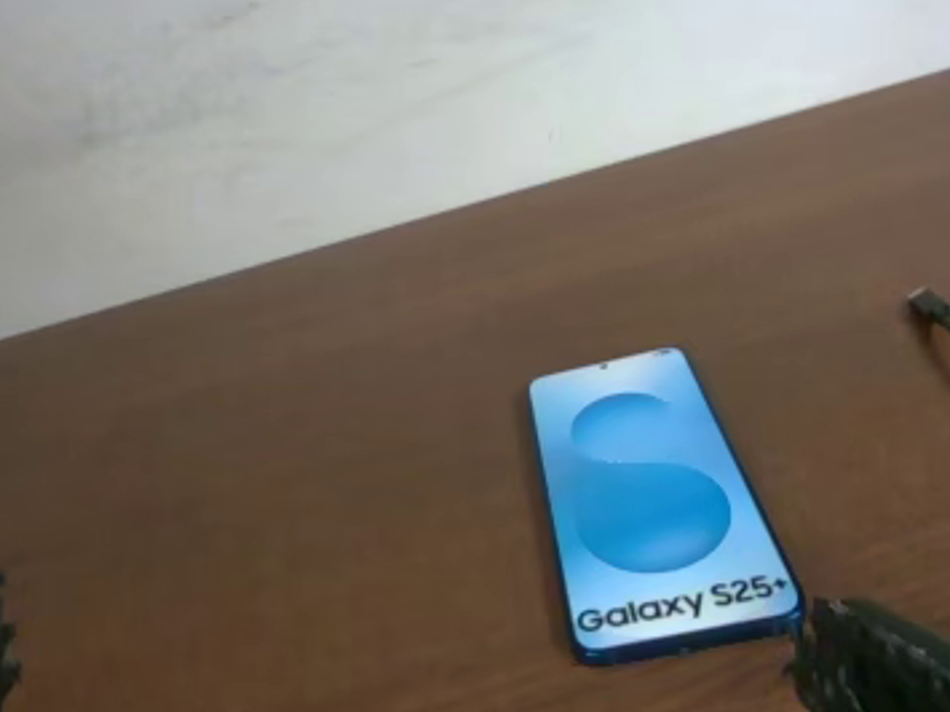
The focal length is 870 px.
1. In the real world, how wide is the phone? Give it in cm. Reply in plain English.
My estimate is 7.5 cm.
